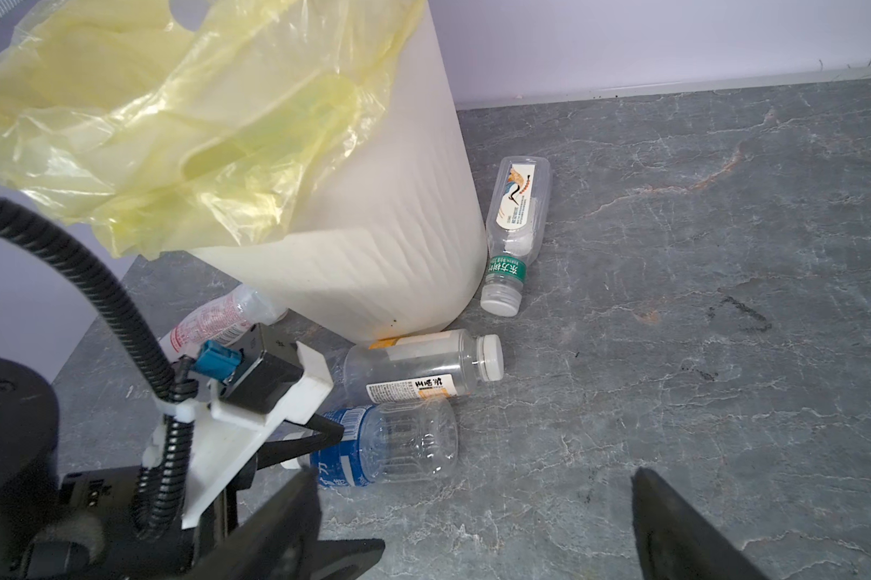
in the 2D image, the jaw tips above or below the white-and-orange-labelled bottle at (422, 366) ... Below
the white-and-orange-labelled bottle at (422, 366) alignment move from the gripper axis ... Left 0.044 m / down 0.124 m
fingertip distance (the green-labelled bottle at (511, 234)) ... 0.298 m
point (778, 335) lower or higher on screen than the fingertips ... Higher
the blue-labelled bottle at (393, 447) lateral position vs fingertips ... Left 0.067 m
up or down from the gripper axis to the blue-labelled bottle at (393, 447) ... Down
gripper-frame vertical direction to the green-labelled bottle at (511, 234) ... Down
